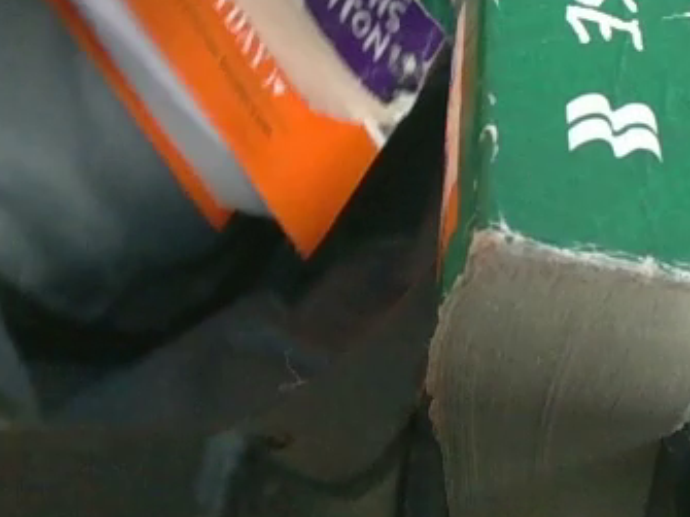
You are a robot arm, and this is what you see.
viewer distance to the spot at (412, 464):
85 mm
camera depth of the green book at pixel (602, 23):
72 mm
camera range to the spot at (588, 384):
70 mm
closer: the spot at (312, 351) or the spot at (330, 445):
The spot at (330, 445)
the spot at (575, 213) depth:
61 mm
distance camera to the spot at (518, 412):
74 mm
